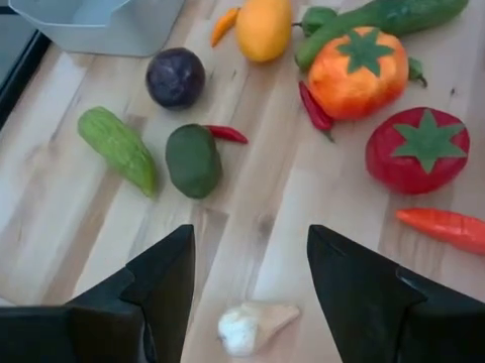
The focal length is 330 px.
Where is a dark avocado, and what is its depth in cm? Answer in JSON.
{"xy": [193, 158], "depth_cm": 30.0}
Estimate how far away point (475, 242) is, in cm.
23.2
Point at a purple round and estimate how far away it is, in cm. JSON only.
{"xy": [175, 77], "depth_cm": 33.6}
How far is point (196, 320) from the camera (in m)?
0.287
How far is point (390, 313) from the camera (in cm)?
6.2
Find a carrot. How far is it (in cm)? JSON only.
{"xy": [476, 237], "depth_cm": 23.0}
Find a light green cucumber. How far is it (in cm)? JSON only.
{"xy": [117, 148], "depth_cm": 33.0}
